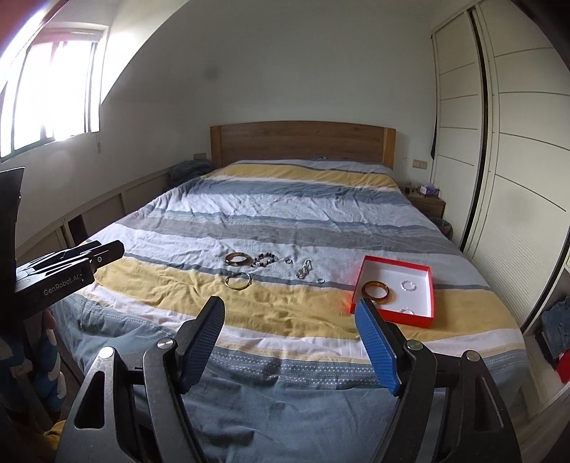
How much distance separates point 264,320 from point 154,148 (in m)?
2.12

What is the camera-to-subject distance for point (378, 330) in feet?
0.29

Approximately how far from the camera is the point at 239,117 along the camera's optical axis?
1953 millimetres

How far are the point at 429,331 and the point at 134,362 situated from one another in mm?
535

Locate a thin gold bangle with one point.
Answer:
[238,280]

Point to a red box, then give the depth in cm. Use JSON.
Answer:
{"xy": [358, 285], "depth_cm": 56.1}

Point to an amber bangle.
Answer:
[376,293]

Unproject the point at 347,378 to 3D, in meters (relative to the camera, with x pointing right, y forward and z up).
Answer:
(0.101, 0.321, -0.236)

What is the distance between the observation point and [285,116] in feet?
6.25

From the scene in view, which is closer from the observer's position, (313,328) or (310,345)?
(310,345)

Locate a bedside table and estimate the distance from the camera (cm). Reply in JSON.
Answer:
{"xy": [426, 201], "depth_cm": 171.7}

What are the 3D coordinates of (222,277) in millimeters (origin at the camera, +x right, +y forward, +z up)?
(-190, 594, -97)

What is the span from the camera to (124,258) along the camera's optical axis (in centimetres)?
63.9

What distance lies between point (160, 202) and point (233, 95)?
4.808 ft

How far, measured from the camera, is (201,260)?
0.67 m

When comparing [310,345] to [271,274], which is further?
[271,274]

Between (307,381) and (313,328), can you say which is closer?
(307,381)

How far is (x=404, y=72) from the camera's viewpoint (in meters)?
1.48

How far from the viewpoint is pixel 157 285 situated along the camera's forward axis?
549mm

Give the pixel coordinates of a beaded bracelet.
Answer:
[264,259]

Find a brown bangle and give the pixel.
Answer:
[237, 259]

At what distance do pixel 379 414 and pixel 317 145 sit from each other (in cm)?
208.7

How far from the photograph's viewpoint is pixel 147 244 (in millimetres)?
738
